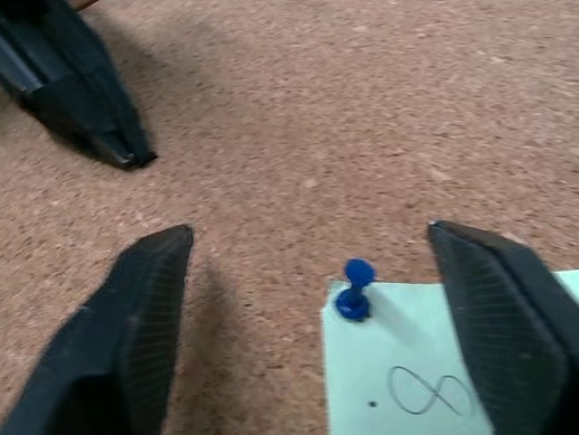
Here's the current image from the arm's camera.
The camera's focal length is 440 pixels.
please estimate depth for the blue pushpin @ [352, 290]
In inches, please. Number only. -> 3.6
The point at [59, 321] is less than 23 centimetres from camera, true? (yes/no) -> yes
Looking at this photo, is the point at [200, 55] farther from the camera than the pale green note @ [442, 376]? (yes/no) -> yes
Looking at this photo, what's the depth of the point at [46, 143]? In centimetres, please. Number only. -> 15.0
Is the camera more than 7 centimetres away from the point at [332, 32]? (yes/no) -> yes
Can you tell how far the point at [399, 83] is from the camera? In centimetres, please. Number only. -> 15.1
